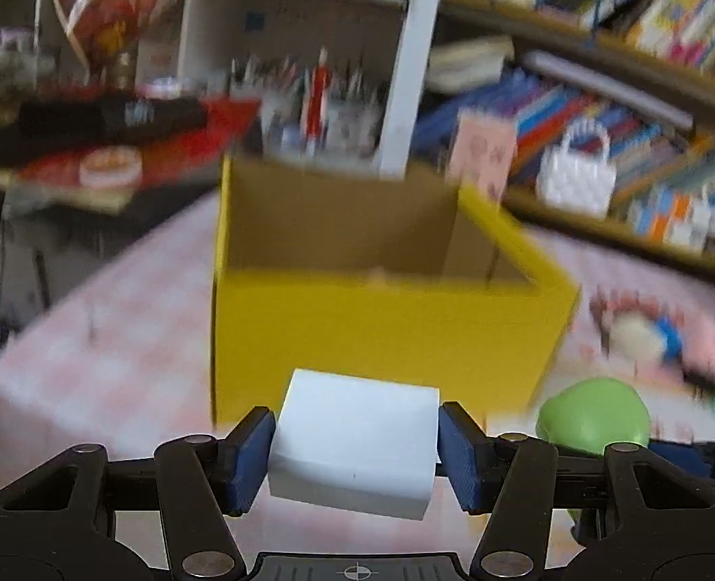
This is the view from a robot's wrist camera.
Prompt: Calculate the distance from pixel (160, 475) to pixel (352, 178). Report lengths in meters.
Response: about 0.415 meters

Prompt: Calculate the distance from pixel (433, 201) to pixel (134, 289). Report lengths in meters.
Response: about 0.302 meters

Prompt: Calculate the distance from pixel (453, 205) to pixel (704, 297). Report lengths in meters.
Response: about 0.491 meters

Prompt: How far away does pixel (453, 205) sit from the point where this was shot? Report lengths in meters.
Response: about 0.509 meters

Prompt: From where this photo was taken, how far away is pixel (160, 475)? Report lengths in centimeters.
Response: about 8.3 centimeters

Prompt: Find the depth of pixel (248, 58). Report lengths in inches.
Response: about 36.3 inches

